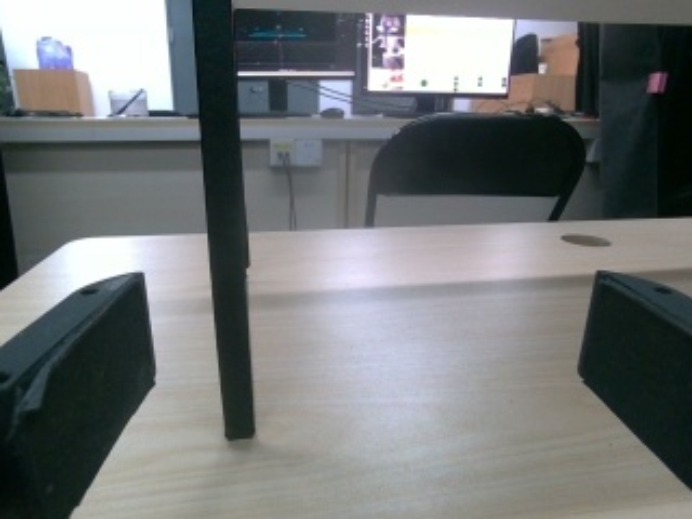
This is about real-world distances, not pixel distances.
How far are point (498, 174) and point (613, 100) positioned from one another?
0.724m

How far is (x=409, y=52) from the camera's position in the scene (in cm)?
177.3

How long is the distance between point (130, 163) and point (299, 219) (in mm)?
560

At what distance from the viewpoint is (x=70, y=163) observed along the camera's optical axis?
1.386 m

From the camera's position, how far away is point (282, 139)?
1.488 m

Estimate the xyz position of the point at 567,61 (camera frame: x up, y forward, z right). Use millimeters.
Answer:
(803, 1942, 896)

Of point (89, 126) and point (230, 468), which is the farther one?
point (89, 126)

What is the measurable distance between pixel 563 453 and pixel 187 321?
22.9cm

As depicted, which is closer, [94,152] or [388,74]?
[94,152]

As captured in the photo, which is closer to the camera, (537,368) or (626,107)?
(537,368)

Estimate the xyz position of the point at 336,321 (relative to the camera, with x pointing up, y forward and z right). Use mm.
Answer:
(-41, 315, -7)

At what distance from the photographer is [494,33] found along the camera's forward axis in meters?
1.810

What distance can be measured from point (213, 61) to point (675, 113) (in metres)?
1.570

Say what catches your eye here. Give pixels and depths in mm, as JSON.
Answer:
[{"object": "shelf leg", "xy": [228, 269], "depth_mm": 172}]

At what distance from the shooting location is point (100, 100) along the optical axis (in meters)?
4.031

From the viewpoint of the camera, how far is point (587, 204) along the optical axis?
1735 millimetres

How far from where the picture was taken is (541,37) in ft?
6.686

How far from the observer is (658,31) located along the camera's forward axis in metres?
1.278
